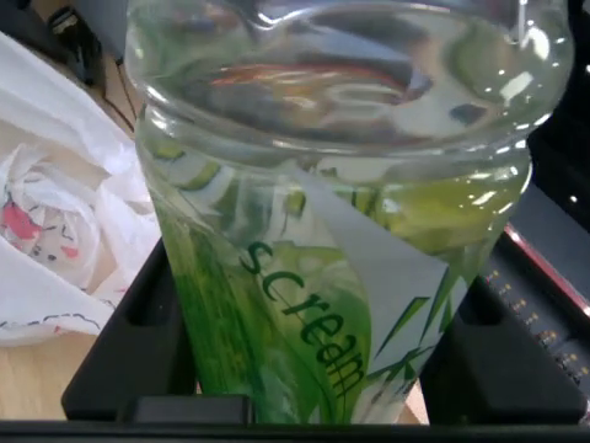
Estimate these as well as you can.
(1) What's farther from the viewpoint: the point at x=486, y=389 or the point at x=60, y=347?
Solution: point at x=60, y=347
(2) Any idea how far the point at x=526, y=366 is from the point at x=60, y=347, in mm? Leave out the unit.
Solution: 304
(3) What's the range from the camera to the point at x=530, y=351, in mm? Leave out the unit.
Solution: 75
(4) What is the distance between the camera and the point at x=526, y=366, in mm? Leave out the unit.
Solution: 72
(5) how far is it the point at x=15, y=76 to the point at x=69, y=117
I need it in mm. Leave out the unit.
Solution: 56
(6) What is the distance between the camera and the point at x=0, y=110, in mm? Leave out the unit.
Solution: 368
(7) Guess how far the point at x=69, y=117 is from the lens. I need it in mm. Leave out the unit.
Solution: 383
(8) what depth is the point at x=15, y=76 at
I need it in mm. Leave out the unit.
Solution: 343
